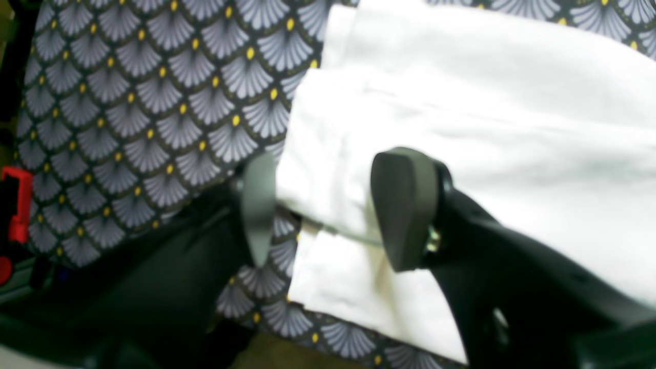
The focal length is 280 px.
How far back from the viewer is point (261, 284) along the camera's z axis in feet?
0.578

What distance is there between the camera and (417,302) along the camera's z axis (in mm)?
159

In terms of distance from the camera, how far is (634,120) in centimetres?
13.1

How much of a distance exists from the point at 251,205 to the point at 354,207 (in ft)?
0.224

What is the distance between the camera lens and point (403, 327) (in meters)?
0.161

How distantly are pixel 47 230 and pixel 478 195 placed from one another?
296 millimetres

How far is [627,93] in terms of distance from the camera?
131mm

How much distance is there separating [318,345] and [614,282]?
0.532 feet

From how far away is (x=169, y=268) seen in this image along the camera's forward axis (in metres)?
0.064

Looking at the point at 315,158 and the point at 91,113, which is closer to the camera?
the point at 315,158

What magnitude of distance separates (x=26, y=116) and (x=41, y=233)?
3.47 inches

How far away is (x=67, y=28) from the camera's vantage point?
7.54 inches

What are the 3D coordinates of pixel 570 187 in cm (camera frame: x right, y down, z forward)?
(11.9, 0.0, 13.8)

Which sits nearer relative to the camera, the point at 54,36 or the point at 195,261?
the point at 195,261

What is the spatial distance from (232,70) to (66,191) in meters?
0.154

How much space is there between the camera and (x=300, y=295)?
0.167 m

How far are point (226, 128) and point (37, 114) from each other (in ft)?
0.511

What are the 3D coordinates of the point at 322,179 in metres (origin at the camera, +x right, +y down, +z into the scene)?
(-0.006, -0.004, 0.157)

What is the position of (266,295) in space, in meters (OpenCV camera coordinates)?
(-0.043, 0.068, 0.176)

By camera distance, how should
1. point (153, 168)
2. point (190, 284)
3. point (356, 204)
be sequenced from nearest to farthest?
point (190, 284), point (356, 204), point (153, 168)

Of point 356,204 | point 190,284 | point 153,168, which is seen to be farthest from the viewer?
point 153,168

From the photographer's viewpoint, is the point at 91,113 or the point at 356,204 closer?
the point at 356,204

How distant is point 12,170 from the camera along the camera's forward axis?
20.2cm
